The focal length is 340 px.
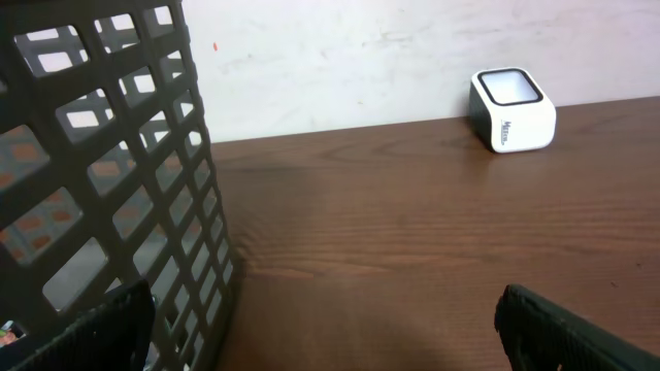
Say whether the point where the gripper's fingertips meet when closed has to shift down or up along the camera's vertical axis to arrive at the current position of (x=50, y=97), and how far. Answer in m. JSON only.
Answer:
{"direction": "up", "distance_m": 0.063}

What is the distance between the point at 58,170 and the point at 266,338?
20.5 centimetres

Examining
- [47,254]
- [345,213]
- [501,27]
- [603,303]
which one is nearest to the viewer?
[47,254]

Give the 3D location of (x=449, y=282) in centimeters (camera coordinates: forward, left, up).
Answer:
(29.4, -10.2, -8.5)

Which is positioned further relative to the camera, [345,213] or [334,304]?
[345,213]

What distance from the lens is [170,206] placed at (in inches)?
7.28

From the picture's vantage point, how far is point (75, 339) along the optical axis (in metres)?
0.06

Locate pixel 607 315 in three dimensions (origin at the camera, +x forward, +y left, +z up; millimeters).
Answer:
(251, -209, -99)

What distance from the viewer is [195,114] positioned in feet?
0.69

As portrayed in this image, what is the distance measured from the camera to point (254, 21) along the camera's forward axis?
20.24 inches

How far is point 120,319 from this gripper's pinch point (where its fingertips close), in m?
0.05

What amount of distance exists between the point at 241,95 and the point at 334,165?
8.55 inches

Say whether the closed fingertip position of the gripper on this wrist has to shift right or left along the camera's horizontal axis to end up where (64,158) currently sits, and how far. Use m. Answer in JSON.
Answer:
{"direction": "left", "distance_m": 0.093}

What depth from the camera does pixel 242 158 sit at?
0.55 meters

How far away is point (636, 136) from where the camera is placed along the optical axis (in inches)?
18.28

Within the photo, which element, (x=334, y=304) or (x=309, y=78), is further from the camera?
(x=309, y=78)

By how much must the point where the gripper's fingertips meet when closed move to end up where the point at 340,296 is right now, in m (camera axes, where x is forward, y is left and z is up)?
(0.200, -0.008, -0.064)

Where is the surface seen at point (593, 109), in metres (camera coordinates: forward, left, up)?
(0.554, -0.436, 0.127)

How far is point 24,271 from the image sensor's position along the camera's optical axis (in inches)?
4.04

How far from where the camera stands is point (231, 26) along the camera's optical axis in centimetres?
51.8

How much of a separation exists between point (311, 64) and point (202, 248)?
403 mm

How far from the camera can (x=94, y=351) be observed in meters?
0.06

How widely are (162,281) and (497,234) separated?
0.30m

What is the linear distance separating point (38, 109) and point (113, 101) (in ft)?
0.12

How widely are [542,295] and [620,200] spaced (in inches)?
7.01

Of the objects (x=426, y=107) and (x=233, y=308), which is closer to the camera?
(x=233, y=308)

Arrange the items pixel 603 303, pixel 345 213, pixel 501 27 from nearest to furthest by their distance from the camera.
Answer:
pixel 603 303 → pixel 345 213 → pixel 501 27
